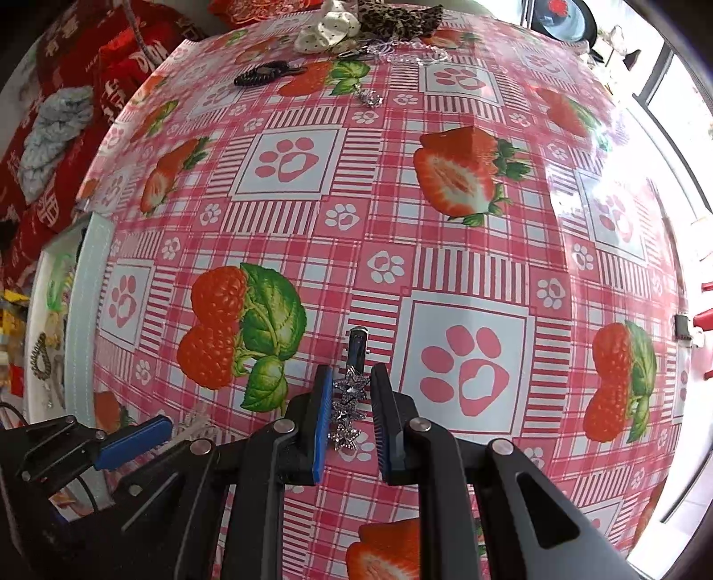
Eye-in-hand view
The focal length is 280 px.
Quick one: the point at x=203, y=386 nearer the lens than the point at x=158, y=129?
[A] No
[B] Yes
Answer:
B
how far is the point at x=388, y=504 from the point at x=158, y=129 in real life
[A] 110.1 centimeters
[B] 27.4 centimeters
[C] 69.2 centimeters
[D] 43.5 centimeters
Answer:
D
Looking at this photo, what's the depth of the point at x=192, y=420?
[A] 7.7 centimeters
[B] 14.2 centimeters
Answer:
B
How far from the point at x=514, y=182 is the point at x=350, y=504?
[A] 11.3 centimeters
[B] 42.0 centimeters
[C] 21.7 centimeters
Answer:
C
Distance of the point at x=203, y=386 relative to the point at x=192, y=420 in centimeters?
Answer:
2.6 centimeters
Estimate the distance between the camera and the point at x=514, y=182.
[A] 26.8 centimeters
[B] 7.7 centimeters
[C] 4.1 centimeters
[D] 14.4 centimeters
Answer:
D
